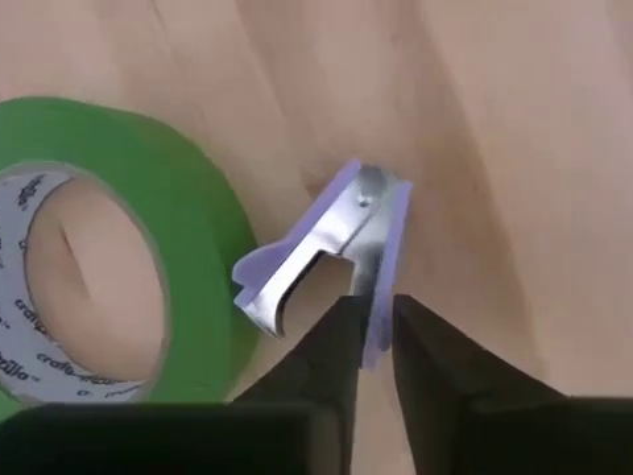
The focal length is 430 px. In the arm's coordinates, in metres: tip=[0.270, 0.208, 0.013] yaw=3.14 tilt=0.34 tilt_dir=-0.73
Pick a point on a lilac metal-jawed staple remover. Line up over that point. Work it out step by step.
Lilac metal-jawed staple remover: pixel (336, 244)
Spot straight below the gripper: (388, 292)
Gap right in the picture ≈ -0.012 m
Gap up in the picture ≈ 0.017 m
Picture right, in the arm's axes = (cos(yaw), sin(yaw)) = (cos(3.14), sin(3.14)) = (-1.000, 0.002)
Picture up, in the arm's axes = (-sin(yaw), cos(yaw)) = (-0.002, -1.000)
Move = gap right × picture right + gap up × picture up = -0.012 × (-1.000, 0.002) + 0.017 × (-0.002, -1.000) = (0.012, -0.017) m
Target = tip + move = (0.270, 0.208) + (0.012, -0.017) = (0.282, 0.191) m
Length of the move = √(0.012² + (-0.017)²) = 0.021 m
Already lined up (within 0.02 m)? 0.021 ≥ 0.02, so no
